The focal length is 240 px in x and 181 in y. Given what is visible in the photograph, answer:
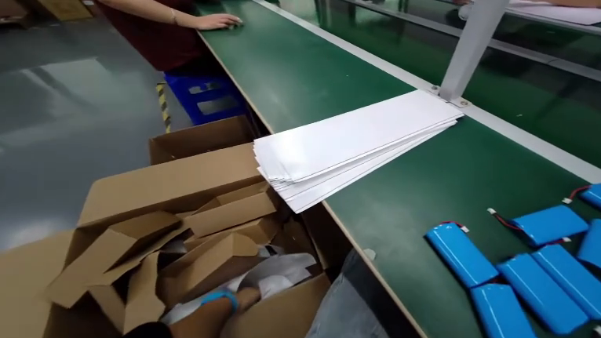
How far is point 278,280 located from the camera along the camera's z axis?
0.64m

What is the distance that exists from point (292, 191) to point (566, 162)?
37.2cm

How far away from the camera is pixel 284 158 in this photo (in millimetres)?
355

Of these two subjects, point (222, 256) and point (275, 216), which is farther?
point (275, 216)

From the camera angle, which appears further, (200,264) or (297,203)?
(200,264)

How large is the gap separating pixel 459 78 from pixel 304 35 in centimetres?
56.7

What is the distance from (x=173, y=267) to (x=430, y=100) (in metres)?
0.74

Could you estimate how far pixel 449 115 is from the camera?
35.1cm

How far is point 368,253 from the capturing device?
0.27 meters

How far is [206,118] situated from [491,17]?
1.50m

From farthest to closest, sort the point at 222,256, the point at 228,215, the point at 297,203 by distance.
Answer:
1. the point at 228,215
2. the point at 222,256
3. the point at 297,203

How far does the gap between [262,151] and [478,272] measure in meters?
0.32

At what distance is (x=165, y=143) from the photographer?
1023 mm

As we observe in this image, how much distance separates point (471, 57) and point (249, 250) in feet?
2.07

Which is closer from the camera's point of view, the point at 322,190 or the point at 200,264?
the point at 322,190

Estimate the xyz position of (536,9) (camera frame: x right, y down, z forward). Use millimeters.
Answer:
(829, -745, 619)

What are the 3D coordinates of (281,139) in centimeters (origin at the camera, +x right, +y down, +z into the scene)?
(-2.9, -6.1, 38.2)

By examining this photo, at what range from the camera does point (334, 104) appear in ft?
2.57

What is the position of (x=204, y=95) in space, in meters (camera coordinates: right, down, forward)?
(-0.612, -0.635, 1.653)

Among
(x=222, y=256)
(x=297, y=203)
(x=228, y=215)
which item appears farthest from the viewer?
(x=228, y=215)

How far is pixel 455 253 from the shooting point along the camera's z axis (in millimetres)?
236

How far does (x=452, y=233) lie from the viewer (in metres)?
0.25

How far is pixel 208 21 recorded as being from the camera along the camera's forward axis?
2.489 feet
